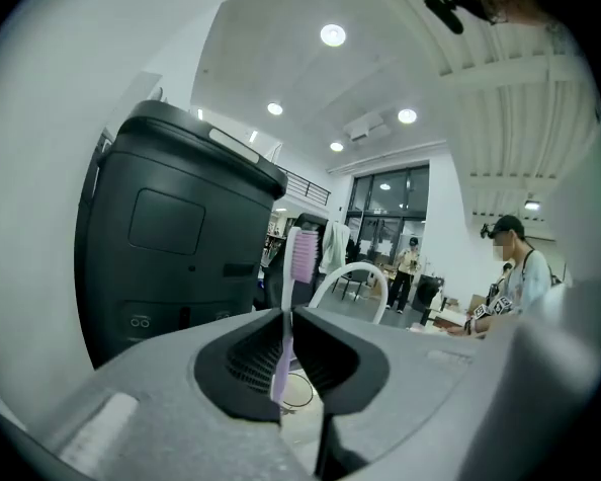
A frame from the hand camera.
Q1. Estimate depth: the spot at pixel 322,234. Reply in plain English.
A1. The spot at pixel 322,234 is at a depth of 0.82 m.

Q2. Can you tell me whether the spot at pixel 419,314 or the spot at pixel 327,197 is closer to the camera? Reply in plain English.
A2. Of the spot at pixel 327,197 and the spot at pixel 419,314, the one nearer the lens is the spot at pixel 419,314.

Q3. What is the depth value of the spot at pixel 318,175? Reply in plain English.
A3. The depth at the spot at pixel 318,175 is 7.07 m.

